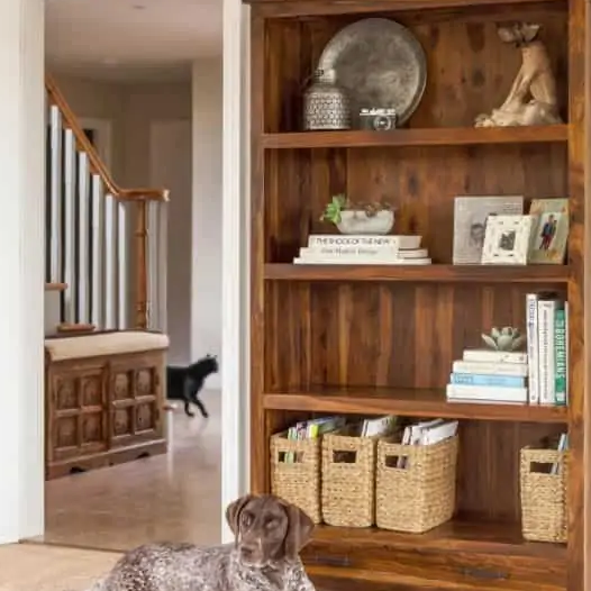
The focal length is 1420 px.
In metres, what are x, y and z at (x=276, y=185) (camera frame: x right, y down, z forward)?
(-0.06, -0.36, 4.65)

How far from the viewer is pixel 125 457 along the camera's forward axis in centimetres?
757

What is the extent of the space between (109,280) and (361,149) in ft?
12.4

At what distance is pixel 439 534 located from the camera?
173 inches

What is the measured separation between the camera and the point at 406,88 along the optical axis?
4.65m

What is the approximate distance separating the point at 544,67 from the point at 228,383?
1.57m

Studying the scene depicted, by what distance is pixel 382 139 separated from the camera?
439 cm

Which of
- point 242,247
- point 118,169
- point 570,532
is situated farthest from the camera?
point 118,169

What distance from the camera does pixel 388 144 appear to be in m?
4.39

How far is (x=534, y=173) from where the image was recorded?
15.0ft

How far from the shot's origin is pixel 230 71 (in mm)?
5023

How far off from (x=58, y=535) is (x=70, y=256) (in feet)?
8.58

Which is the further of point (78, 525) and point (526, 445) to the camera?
point (78, 525)

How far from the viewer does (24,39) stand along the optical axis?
546 cm

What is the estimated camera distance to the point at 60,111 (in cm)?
772

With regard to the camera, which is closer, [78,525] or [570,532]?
[570,532]

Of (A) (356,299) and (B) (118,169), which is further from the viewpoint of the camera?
(B) (118,169)

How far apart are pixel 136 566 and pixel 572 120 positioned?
1.81 meters

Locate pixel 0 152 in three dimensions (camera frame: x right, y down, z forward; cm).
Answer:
(-111, -54, 535)

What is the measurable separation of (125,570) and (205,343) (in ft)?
22.9

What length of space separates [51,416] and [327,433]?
2.73 meters

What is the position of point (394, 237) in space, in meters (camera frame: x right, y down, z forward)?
(0.31, -0.18, 4.44)

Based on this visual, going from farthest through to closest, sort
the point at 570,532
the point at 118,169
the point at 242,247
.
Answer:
1. the point at 118,169
2. the point at 242,247
3. the point at 570,532
